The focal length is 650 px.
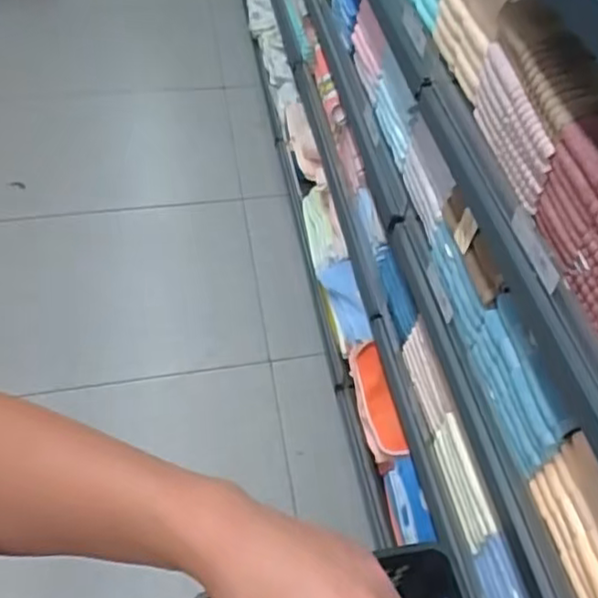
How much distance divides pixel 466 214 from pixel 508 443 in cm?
31.7

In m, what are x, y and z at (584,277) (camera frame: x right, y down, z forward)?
(0.285, -0.022, 0.629)

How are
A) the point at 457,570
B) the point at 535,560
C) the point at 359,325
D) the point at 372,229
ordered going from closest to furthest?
the point at 535,560 < the point at 457,570 < the point at 372,229 < the point at 359,325

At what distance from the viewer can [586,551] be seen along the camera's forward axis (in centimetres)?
71.4

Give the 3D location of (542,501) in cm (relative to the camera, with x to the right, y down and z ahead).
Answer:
(30.2, 24.8, 80.8)

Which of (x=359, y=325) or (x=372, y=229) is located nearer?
(x=372, y=229)

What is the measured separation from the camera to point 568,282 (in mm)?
658

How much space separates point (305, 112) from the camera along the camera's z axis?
215.3cm

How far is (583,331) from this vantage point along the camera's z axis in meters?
0.64

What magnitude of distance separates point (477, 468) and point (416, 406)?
0.25 meters

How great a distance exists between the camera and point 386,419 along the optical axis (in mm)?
1455

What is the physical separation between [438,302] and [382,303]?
372mm

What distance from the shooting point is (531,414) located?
0.78 meters

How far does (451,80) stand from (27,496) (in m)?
0.77

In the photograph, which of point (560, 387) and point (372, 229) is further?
point (372, 229)

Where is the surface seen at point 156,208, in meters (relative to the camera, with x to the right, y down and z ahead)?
(-0.526, -0.343, 2.429)

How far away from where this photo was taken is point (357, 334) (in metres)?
1.63

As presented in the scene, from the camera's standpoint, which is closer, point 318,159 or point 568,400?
point 568,400

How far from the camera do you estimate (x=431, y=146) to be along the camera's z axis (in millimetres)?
1044

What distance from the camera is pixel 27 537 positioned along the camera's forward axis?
0.38 meters

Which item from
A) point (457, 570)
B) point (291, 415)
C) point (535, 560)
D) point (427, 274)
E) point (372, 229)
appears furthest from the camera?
point (291, 415)

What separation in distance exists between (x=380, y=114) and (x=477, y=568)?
0.86 metres

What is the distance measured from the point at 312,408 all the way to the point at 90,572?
68.7cm
